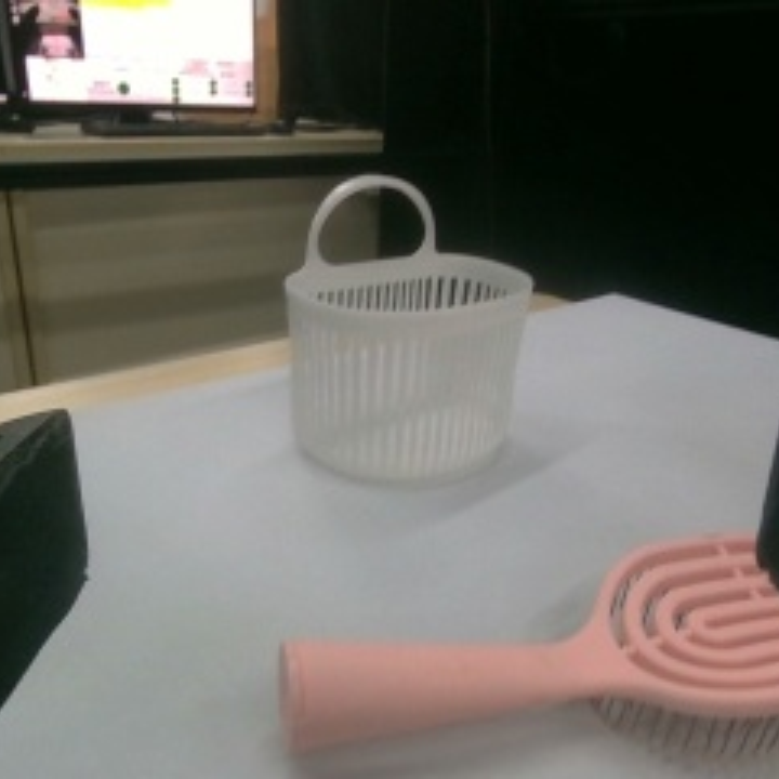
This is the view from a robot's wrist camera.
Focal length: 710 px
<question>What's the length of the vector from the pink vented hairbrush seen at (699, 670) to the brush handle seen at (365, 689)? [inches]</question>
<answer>4.1 inches</answer>
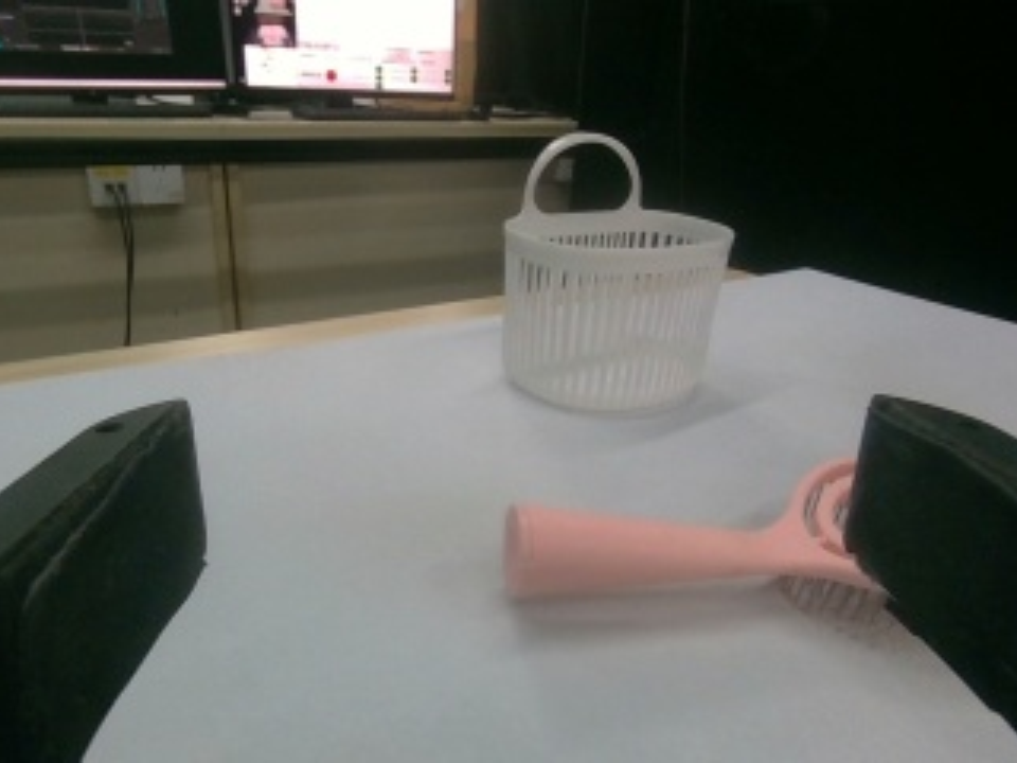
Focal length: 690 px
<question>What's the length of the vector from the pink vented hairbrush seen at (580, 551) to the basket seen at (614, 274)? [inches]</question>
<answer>6.5 inches</answer>
